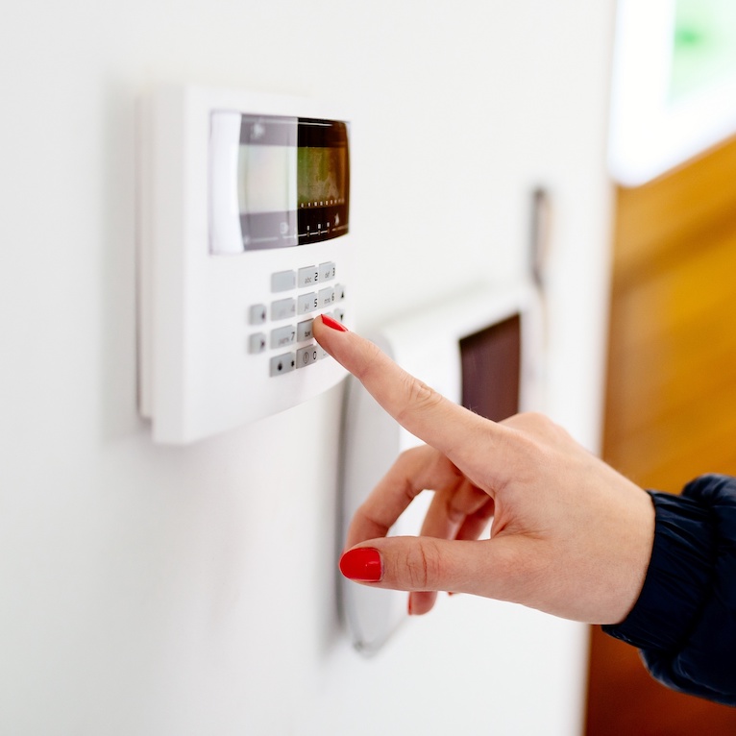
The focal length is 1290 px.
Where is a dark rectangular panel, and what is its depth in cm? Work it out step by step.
Location: (492, 370)
Opposite edges: (487, 418), (499, 322)
Span in pixels = √((499 - 487)² + (418 - 322)²) = 97 px
Actual span ≈ 6.3 cm
Distance from the camera = focal length × actual span / span in pixels = 1290 × 6.3 / 97 = 83.8 cm
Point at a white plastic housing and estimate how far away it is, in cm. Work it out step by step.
Location: (210, 283)
Opposite edges: (196, 87), (222, 430)
Span in pixels = √((222 - 196)² + (430 - 87)²) = 344 px
Actual span ≈ 13.1 cm
Distance from the camera = focal length × actual span / span in pixels = 1290 × 13.1 / 344 = 49.1 cm
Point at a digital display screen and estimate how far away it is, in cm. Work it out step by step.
Location: (292, 181)
Opposite edges: (285, 247), (297, 118)
Span in pixels = √((297 - 285)² + (247 - 118)²) = 130 px
Actual span ≈ 5.3 cm
Distance from the camera = focal length × actual span / span in pixels = 1290 × 5.3 / 130 = 52.6 cm
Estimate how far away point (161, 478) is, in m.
0.528
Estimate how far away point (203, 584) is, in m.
0.566
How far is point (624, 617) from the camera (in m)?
0.648
